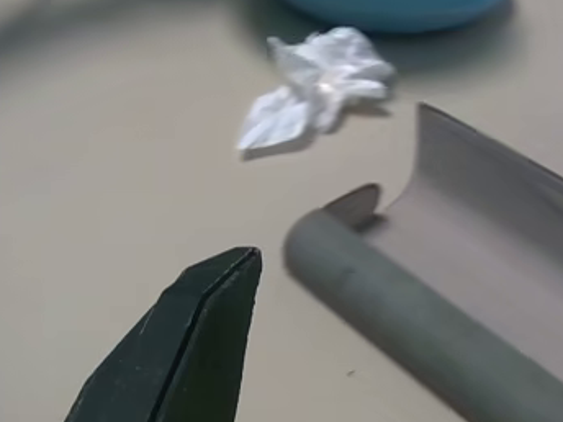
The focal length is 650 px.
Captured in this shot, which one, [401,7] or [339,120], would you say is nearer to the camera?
[339,120]

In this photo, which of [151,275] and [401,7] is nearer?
[151,275]

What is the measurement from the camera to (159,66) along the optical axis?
0.399m

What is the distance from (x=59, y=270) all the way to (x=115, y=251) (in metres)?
0.023

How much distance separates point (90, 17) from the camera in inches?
17.43

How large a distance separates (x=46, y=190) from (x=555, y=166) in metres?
0.254

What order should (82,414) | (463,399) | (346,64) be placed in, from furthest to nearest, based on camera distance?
(346,64) → (463,399) → (82,414)

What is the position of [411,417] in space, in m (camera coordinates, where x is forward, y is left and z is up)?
(0.223, -0.046, -0.073)

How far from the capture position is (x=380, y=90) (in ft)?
1.176

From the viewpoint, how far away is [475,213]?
0.282 metres

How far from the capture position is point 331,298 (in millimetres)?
255

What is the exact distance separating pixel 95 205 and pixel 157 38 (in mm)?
160

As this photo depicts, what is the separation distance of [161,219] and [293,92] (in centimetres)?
11.8

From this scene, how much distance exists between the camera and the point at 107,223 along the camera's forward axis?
0.973ft

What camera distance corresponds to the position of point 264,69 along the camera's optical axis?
0.399 m

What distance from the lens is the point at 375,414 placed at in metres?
0.224

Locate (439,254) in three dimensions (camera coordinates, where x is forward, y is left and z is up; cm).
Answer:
(27.6, -6.9, -1.9)

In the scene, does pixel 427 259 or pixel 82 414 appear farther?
pixel 427 259

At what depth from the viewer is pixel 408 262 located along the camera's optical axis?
0.899ft

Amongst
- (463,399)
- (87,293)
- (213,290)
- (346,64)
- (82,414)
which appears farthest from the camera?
(346,64)

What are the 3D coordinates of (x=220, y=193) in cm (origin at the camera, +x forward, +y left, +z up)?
(31.2, 2.8, 0.8)

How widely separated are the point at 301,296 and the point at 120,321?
0.231 ft

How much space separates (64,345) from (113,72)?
7.64 inches
